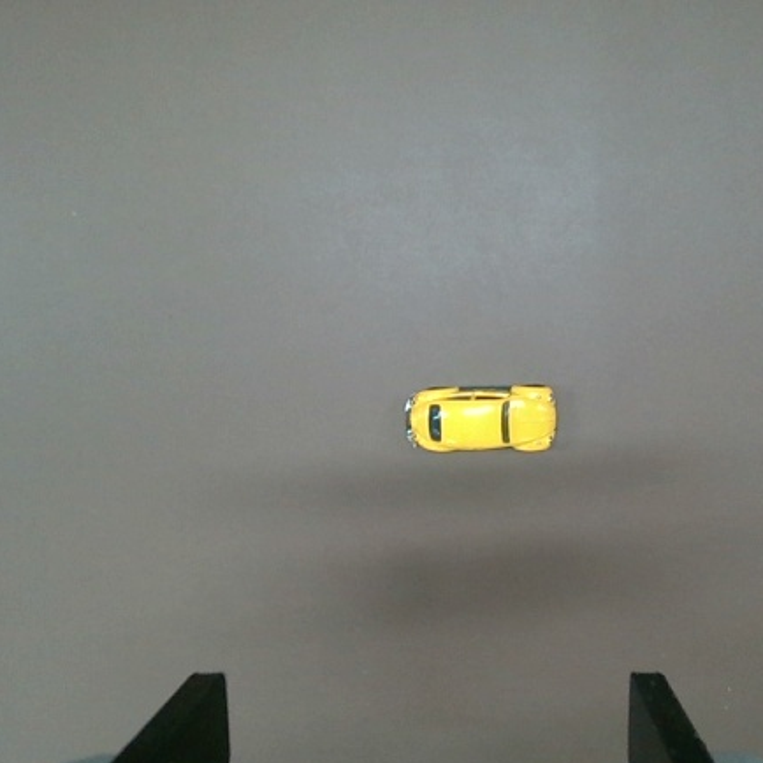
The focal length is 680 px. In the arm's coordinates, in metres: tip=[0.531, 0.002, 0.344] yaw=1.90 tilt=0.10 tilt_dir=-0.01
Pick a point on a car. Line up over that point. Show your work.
Car: at (482, 419)
Spot straight below the gripper: (474, 433)
Offset right in the image ≈ 0.006 m
Offset up in the image ≈ 0.009 m
Image right, in the arm's axes = (cos(yaw), sin(yaw)) = (cos(1.90), sin(1.90)) = (-0.323, 0.946)
Image up, in the arm's axes = (-sin(yaw), cos(yaw)) = (-0.946, -0.323)
Move = offset right · image right + offset up · image up = 0.006 · (-0.323, 0.946) + 0.009 · (-0.946, -0.323) = (-0.010, 0.003) m
Target = tip + move = (0.531, 0.002) + (-0.010, 0.003) = (0.521, 0.005) m
Distance to move = √((-0.010)² + 0.003²) = 0.010 m
Already lined up (within 0.02 m)? 0.010 < 0.02, so yes
